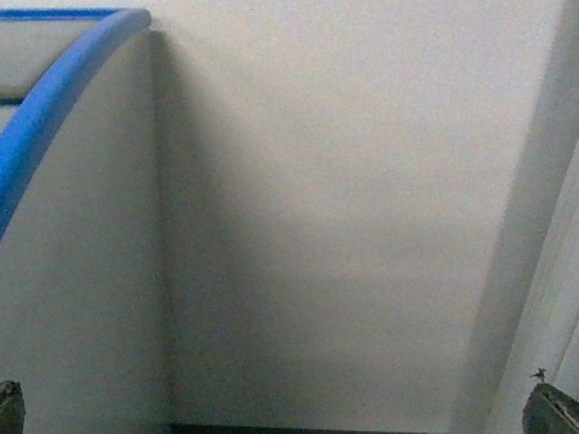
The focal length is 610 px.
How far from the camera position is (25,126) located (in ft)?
1.26

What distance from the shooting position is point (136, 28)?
24.78 inches

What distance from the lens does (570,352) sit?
64.7 cm

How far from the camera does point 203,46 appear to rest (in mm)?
699

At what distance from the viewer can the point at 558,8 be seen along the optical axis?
0.70m

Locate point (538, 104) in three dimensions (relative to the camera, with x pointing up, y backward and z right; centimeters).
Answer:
(12.4, -72.8, 27.6)

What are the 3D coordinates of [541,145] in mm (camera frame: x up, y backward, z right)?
(79, -734, 283)

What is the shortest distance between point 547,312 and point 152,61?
0.52 m

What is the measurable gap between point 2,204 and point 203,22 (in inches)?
16.62

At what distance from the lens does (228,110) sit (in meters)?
0.74

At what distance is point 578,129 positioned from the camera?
720 millimetres

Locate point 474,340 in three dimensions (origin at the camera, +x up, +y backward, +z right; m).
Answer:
(-0.177, -0.890, 0.262)

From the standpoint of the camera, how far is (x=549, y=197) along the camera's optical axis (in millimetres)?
762

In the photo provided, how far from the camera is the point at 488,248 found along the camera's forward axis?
849mm
